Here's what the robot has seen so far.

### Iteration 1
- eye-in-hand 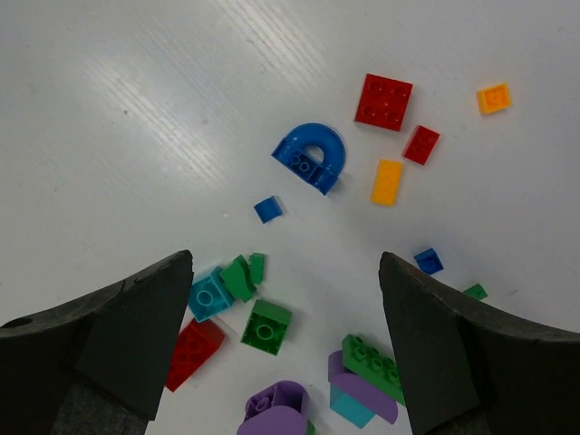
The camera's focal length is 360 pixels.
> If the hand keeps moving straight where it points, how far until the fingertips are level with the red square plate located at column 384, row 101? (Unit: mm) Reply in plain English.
Measured along the approach axis, the fingertips are short of the red square plate located at column 384, row 101 by 128 mm.

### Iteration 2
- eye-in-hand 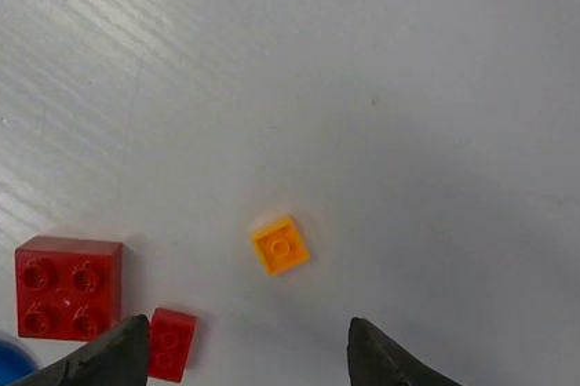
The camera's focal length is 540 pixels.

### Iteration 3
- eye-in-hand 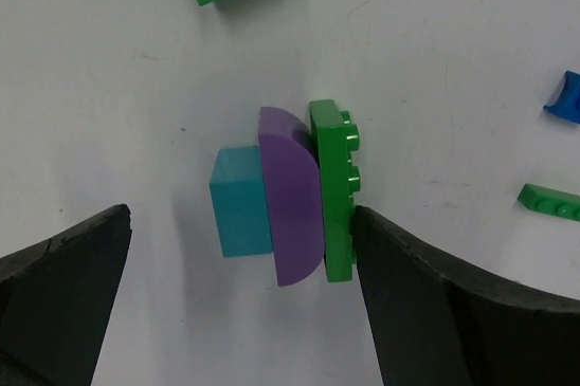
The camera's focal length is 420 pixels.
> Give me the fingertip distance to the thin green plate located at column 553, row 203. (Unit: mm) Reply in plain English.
The thin green plate located at column 553, row 203 lies roughly 125 mm from the fingertips.
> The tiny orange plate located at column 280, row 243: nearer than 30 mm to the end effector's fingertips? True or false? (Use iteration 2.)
false

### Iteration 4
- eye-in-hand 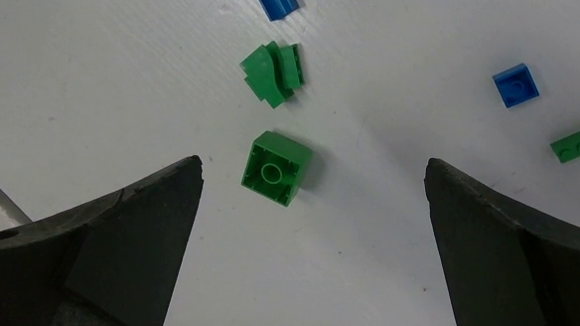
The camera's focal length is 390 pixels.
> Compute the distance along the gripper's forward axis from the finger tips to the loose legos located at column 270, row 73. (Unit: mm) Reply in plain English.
The gripper's remaining advance to be level with the loose legos located at column 270, row 73 is 75 mm.
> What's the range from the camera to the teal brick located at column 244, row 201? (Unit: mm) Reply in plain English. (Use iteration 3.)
The distance between the lens and the teal brick located at column 244, row 201 is 147 mm.
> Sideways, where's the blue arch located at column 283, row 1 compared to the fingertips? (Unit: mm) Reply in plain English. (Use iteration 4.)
The left/right displacement of the blue arch located at column 283, row 1 relative to the tool tip is 18 mm to the left.

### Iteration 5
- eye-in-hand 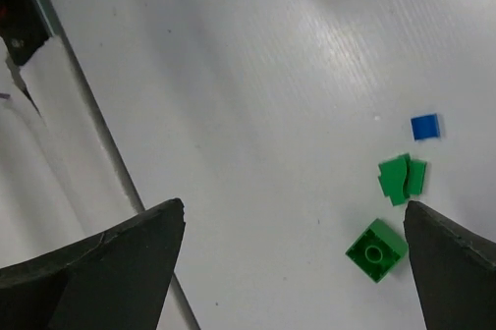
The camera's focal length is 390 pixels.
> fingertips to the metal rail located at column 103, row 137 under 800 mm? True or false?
true
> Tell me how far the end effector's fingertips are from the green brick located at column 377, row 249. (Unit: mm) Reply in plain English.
Measured from the fingertips, the green brick located at column 377, row 249 is 151 mm away.

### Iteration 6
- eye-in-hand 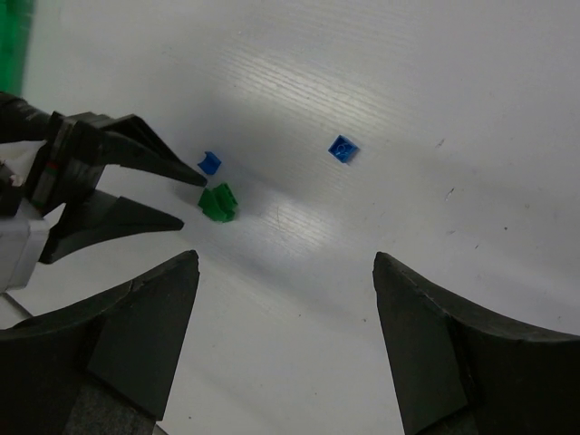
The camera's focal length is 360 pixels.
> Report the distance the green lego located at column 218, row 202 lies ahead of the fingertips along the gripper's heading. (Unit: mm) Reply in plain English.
Counting only the direction the gripper points, the green lego located at column 218, row 202 is ahead of the jaw tips by 139 mm.
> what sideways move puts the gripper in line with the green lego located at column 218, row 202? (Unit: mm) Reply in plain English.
The left-right offset of the green lego located at column 218, row 202 with respect to the end effector is 68 mm to the left.
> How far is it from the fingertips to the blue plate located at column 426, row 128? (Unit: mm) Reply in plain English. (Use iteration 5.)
The distance separating the blue plate located at column 426, row 128 from the fingertips is 146 mm.
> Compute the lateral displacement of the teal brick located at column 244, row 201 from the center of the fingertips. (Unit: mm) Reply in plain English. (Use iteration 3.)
Compared with the fingertips, the teal brick located at column 244, row 201 sits off to the side by 2 mm to the right.
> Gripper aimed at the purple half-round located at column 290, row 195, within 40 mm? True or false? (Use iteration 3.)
true
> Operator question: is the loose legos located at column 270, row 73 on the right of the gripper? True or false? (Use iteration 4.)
false
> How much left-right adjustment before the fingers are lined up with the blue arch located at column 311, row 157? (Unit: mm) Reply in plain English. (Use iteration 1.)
The TCP must translate sideways to align with the blue arch located at column 311, row 157, by 14 mm to the right.
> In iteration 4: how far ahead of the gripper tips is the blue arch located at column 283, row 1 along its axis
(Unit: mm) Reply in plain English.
The approach-axis offset between the TCP and the blue arch located at column 283, row 1 is 100 mm.
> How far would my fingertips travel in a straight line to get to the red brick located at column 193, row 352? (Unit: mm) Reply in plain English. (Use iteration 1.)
Straight-line range from the fingertips to the red brick located at column 193, row 352: 189 mm.
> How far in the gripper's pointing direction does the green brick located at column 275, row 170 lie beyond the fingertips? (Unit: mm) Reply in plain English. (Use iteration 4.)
The approach-axis offset between the TCP and the green brick located at column 275, row 170 is 44 mm.
